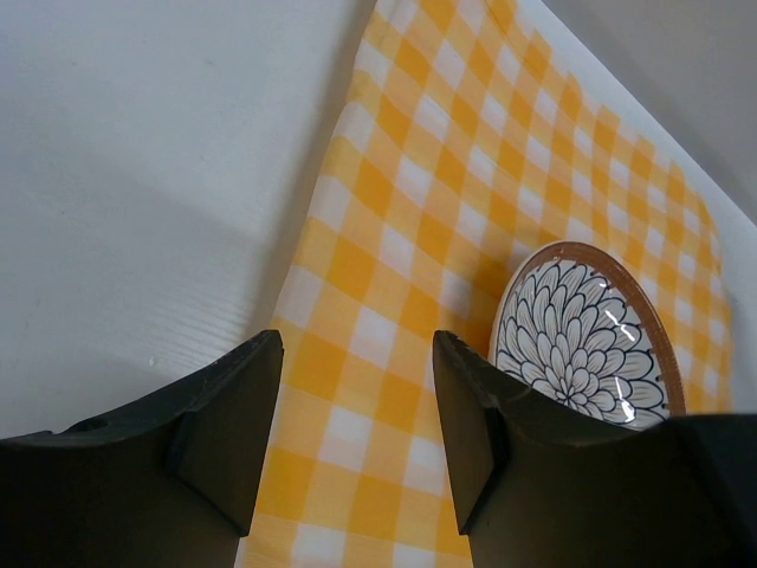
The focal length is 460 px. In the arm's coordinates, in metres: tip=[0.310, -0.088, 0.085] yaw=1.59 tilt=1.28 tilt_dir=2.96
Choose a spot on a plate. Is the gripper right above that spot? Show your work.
Plate: at (580, 334)
Where the gripper would land: (289, 368)
Offset right in the picture ≈ 0.226 m
Offset up in the picture ≈ 0.046 m
Picture right, in the arm's axes = (cos(yaw), sin(yaw)) = (cos(1.59), sin(1.59)) = (-0.019, 1.000)
Picture up, in the arm's axes = (-sin(yaw), cos(yaw)) = (-1.000, -0.019)
Move = offset right * picture right + offset up * picture up = 0.226 * (-0.019, 1.000) + 0.046 * (-1.000, -0.019) = (-0.050, 0.225) m
Goal = tip + move = (0.310, -0.088) + (-0.050, 0.225) = (0.260, 0.137) m
Length of the move = sqrt((-0.050)^2 + 0.225^2) = 0.230 m
Lined up (within 0.02 m)? 0.230 >= 0.02, so no
